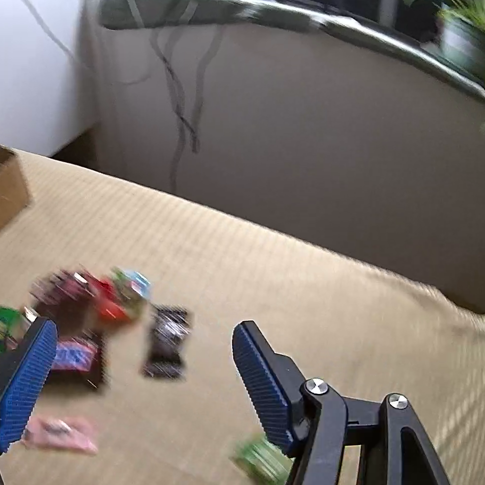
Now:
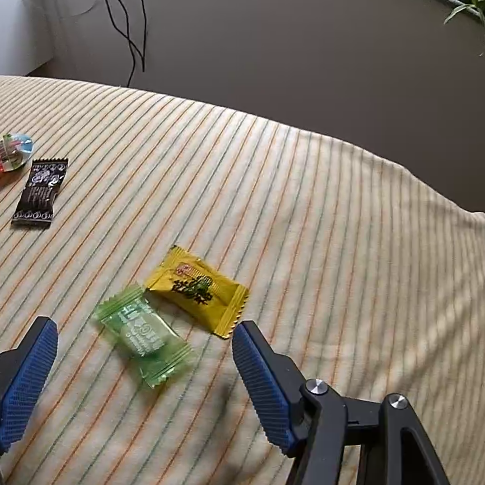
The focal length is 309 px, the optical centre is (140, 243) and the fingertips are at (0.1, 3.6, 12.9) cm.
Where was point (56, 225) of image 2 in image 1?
[189, 377]
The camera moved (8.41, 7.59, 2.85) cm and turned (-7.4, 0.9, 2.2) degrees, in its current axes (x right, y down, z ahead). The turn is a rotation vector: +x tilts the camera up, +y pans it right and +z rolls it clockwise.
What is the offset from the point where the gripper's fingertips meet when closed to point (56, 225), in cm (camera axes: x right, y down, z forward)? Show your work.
In image 1: (189, 377)
Lens distortion: noticeable, but triangulation still works here
Corrected for the turn = (189, 377) rotated by (7.4, -0.9, -2.2) degrees = (186, 330)
Shift in x = 186 - 56 = 130 px
Pixels from centre = 186 - 140 = 46 px
Depth = (focal length * move right - pixels from centre * move ahead) / shift = (309 * 8.41 - 46 * 2.85) / 130 = (2598.69 - 131.1) / 130 = 2467.59 / 130 = 19.0 cm
Right of the camera ≈ -5.4 cm
Down from the camera ≈ -1.1 cm
From the fingertips = (right, down, depth) - fingertips = (-5.4, -1.1, 19.0) - (0.1, 3.6, 12.9) = (-5.5, -4.7, 6.1) cm
If I closed now, would that point be between the fingertips? no
